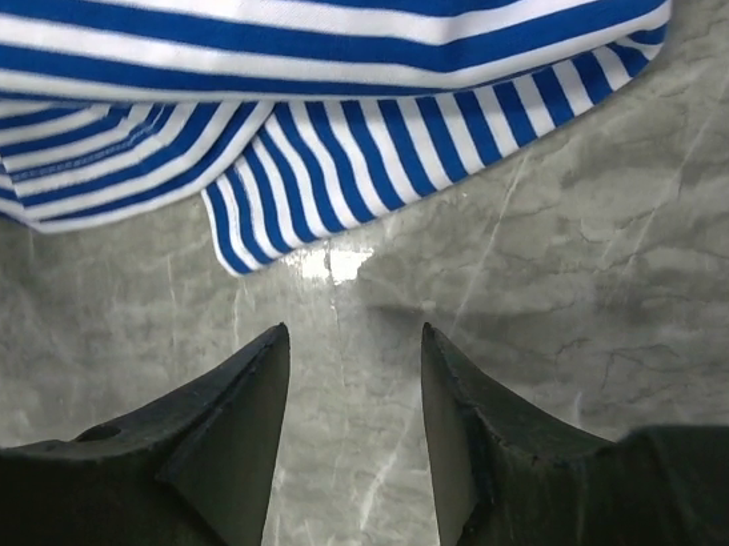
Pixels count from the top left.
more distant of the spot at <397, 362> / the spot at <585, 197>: The spot at <397, 362>
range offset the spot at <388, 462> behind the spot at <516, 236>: 3.9 cm
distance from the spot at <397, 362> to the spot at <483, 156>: 7.2 cm
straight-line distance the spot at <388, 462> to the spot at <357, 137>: 11.2 cm
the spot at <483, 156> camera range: 13.9 cm
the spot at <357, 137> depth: 14.7 cm
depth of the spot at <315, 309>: 17.7 cm
